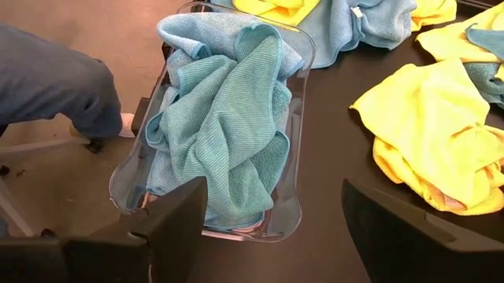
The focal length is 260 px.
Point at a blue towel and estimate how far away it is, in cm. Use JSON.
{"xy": [217, 137], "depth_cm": 21.9}
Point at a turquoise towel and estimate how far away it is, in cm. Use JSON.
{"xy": [482, 71], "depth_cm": 45.5}
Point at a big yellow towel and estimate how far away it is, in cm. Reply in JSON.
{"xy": [443, 42], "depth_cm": 48.9}
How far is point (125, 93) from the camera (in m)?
1.218
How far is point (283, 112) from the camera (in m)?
0.264
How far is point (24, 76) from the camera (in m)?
0.554
